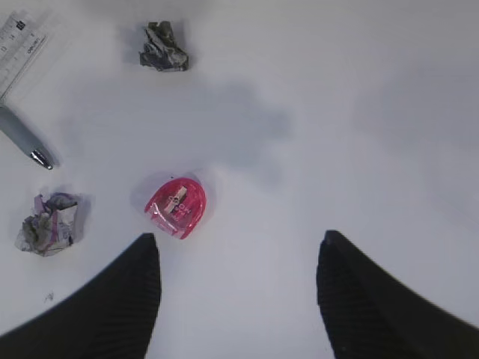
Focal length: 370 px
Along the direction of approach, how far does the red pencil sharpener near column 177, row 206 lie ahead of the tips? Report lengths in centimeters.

12.4 cm.

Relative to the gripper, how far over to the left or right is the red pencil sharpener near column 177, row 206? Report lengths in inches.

1.6 in to the left.

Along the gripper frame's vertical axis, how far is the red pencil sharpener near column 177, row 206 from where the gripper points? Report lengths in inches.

2.3 in down.

